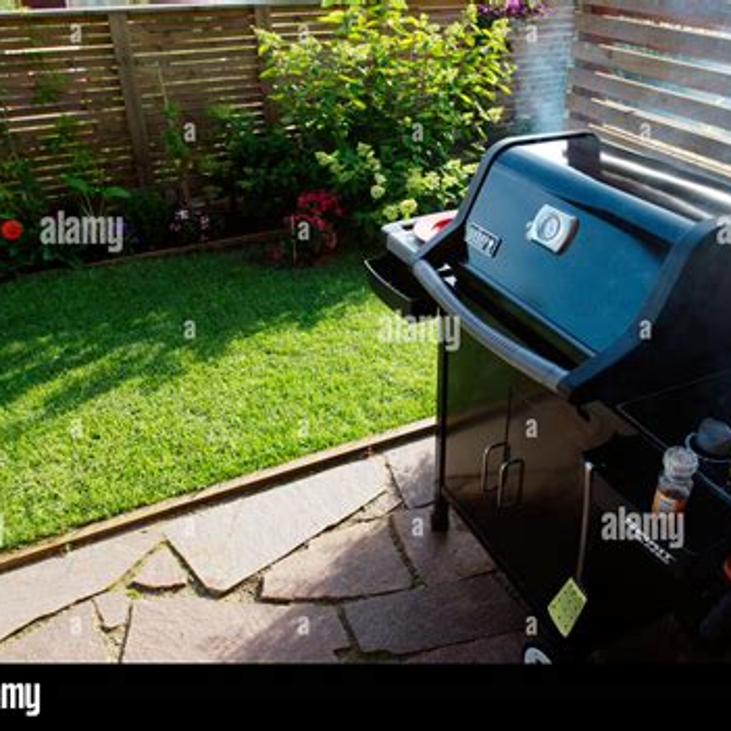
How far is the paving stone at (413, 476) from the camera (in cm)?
345.0
